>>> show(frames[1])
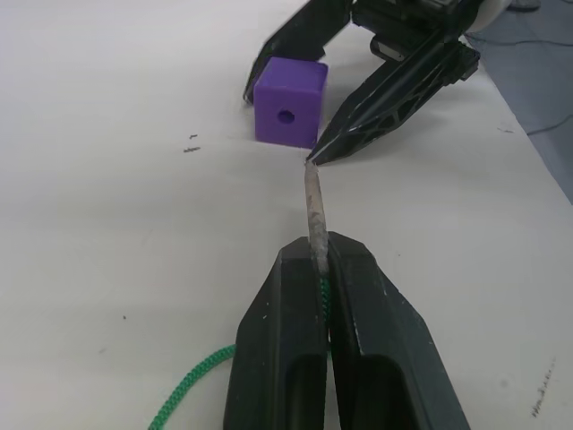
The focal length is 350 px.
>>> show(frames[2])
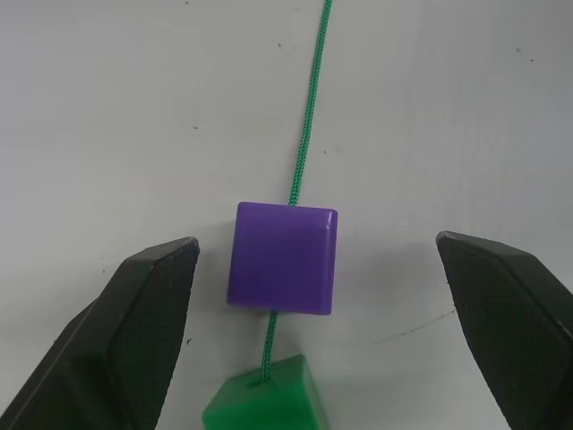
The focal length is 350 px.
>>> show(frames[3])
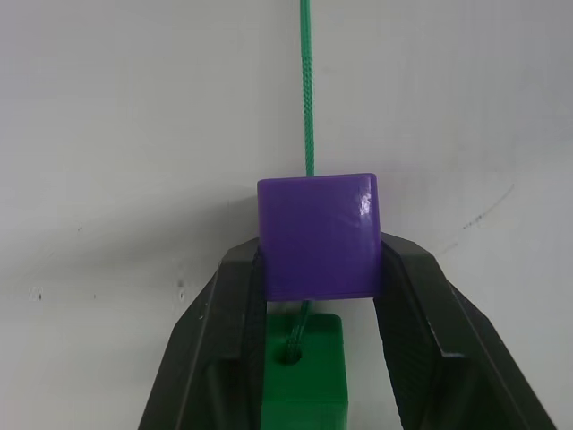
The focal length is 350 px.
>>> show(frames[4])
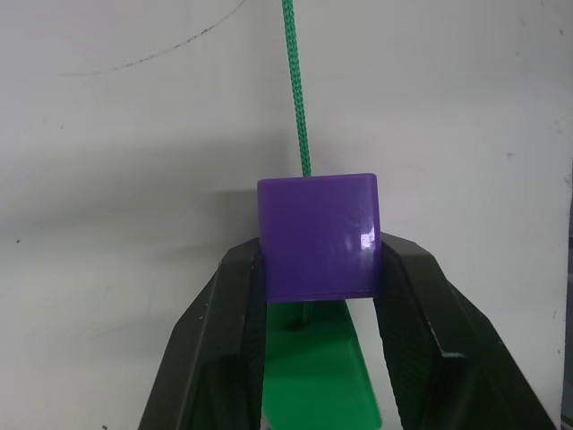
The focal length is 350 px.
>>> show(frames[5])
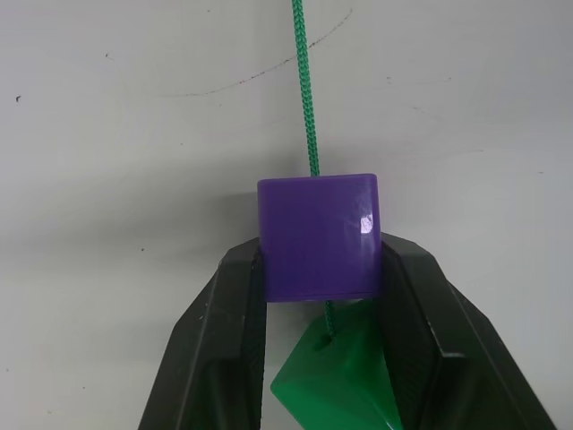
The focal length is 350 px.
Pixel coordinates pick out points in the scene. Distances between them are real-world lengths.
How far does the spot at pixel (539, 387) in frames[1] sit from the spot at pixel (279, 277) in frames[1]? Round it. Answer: The estimated distance from the spot at pixel (539, 387) in frames[1] to the spot at pixel (279, 277) in frames[1] is 0.08 m.
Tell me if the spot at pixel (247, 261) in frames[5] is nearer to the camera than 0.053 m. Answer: No.
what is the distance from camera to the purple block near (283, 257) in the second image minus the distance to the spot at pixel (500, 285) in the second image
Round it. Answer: Seen from the camera, the purple block near (283, 257) in the second image lies further off than the spot at pixel (500, 285) in the second image by about 0.02 m.
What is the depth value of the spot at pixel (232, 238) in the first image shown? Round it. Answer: The distance from the camera to the spot at pixel (232, 238) in the first image shown is 0.13 m.
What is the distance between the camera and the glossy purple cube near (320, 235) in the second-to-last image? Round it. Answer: From where the picture was taken, the glossy purple cube near (320, 235) in the second-to-last image is about 0.08 m away.
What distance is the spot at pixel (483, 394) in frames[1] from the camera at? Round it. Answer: The image puts the spot at pixel (483, 394) in frames[1] at a depth of 0.10 m.
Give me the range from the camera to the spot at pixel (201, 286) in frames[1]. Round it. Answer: The spot at pixel (201, 286) in frames[1] is at a depth of 0.11 m.
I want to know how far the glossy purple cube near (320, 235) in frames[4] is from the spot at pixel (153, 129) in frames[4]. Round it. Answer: The distance separating the glossy purple cube near (320, 235) in frames[4] and the spot at pixel (153, 129) in frames[4] is roughly 0.06 m.
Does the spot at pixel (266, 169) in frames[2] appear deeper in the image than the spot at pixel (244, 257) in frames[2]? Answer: Yes.
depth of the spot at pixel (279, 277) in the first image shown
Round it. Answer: From where the picture was taken, the spot at pixel (279, 277) in the first image shown is about 0.07 m away.
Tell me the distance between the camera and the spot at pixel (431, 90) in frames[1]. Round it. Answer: The spot at pixel (431, 90) in frames[1] appears at a camera distance of 0.15 m.
